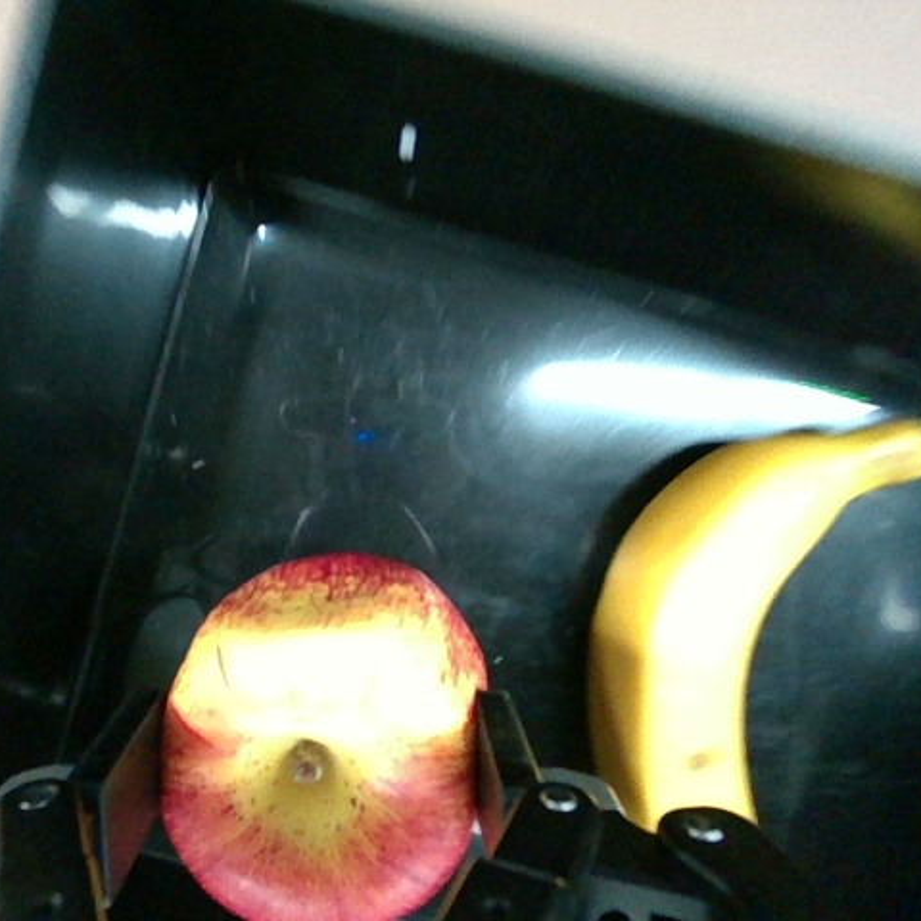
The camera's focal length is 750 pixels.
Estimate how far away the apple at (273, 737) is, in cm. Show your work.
Real size ≈ 5.9 cm
Endpoints: (164, 737), (474, 737)
Apparent size = 474 - 164 = 310 px
Distance from the camera = focal length × real size / apparent size = 750 × 5.9 / 310 = 14.3 cm
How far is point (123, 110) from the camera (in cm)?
16.3
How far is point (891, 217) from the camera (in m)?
0.151
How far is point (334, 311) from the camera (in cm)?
23.1
